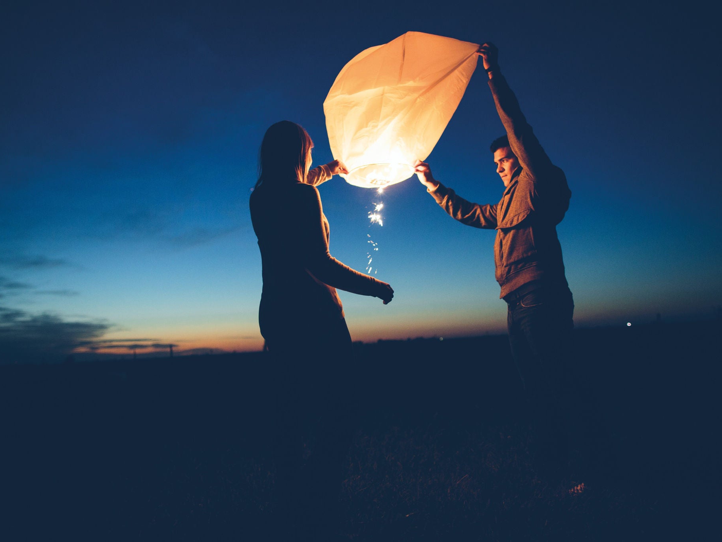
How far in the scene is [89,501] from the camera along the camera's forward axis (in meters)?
2.37

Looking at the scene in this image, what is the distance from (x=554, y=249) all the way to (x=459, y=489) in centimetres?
174

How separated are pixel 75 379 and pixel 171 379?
262 cm

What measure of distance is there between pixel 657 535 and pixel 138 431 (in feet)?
15.9

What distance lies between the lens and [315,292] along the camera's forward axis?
5.83 feet

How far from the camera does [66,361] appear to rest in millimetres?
21589

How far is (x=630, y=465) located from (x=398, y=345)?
2249 cm

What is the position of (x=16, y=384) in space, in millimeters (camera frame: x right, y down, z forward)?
(-9192, 3021, 9302)

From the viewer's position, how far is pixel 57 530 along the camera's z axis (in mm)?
2091

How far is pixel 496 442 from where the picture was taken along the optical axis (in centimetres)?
315

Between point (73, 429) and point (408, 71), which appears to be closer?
point (408, 71)

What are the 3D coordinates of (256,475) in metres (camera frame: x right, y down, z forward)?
(-0.79, 1.54, 2.62)

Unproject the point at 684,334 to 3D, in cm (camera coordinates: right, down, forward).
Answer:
(1601, 311, 1732)

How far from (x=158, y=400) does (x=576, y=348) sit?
688 centimetres

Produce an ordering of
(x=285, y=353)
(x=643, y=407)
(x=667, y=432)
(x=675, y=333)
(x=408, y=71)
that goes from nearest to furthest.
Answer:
(x=285, y=353), (x=408, y=71), (x=667, y=432), (x=643, y=407), (x=675, y=333)

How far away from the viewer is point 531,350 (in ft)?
7.84

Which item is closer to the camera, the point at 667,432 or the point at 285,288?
the point at 285,288

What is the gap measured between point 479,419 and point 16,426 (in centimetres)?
587

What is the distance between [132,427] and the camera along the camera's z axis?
14.2 ft

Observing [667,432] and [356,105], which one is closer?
[356,105]

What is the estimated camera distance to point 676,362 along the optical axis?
7.73 meters

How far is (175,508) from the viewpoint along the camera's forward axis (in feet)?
7.26

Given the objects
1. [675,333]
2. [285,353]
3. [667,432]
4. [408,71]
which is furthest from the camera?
[675,333]
